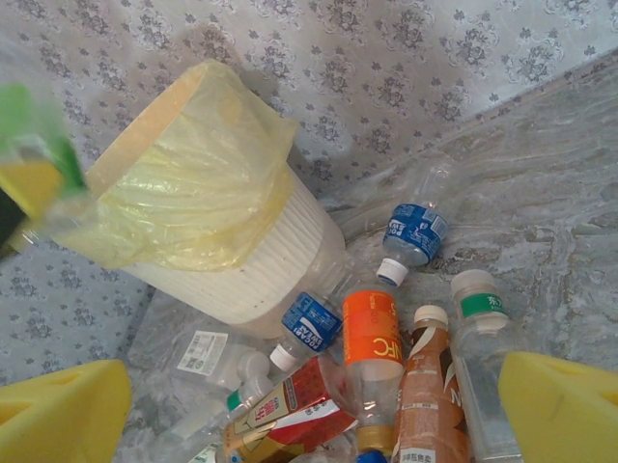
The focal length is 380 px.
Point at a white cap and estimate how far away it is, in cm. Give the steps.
Pixel: (391, 272)
Edges: (380, 266), (404, 278)
Size in pixels = √((404 − 380)² + (278 − 266)²) = 27 px
Actual size ≈ 2.9 cm
Distance = focal length × actual size / size in pixels = 380 × 2.9 / 27 = 40.8 cm
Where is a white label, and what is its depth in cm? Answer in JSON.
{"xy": [207, 346], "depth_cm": 53.3}
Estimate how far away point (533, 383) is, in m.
0.08
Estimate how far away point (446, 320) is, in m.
0.37
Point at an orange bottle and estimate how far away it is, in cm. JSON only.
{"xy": [430, 422], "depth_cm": 28.4}
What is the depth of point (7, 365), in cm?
67.2
